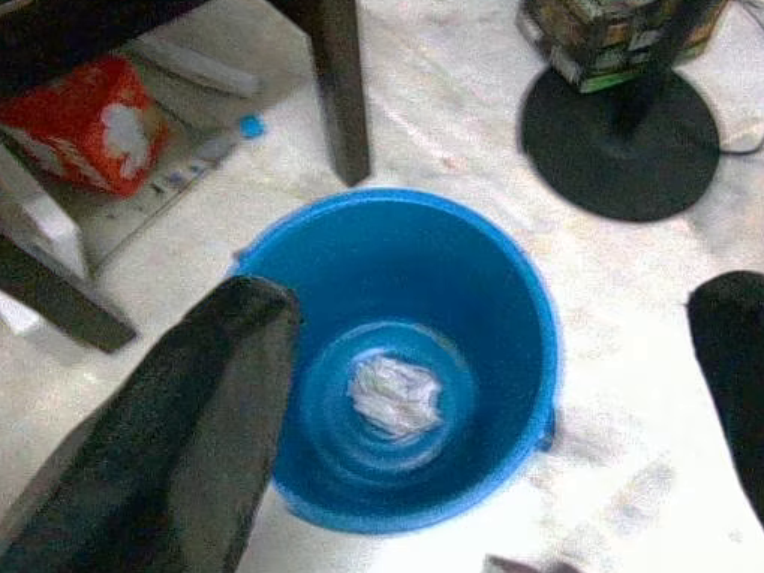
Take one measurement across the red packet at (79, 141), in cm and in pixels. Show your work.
Physical size: about 14.6 cm
Endpoints: (40, 163), (152, 102)
Apparent size = sqrt((152 - 40)^2 + (163 - 102)^2) = 128 px
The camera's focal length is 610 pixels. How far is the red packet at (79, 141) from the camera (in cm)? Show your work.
Depth = focal length * physical size / apparent size = 610 * 14.6 / 128 = 69.6 cm
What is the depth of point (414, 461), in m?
0.672
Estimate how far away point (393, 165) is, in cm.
83.0
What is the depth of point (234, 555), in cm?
7.7
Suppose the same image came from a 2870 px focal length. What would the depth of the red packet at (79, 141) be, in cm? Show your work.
Depth = focal length * physical size / apparent size = 2870 * 14.6 / 128 = 327.4 cm
